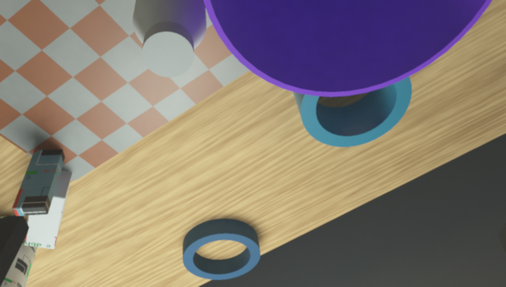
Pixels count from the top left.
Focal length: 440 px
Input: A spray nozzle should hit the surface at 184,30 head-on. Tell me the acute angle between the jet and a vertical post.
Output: 87°
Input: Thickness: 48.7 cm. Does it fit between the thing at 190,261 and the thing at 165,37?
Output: no
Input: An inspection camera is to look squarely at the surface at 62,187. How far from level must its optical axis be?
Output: 0°
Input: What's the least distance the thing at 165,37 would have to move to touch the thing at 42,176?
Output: 19.9 cm
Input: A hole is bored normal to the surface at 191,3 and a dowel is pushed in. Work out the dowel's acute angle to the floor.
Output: 22°
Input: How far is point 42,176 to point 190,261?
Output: 22.8 cm
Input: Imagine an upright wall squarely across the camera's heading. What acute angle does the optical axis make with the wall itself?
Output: 41°
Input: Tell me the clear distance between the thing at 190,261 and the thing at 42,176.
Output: 18.4 cm
